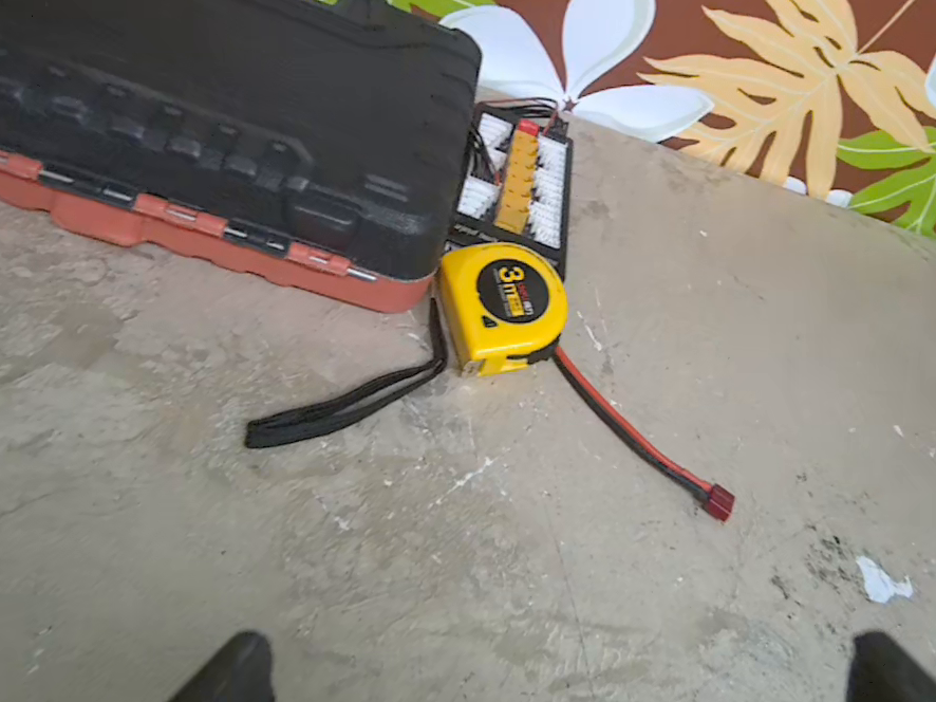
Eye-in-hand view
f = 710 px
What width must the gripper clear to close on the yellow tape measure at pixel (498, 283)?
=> ~5.7 centimeters
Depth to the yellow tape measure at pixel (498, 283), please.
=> ~33.0 centimeters
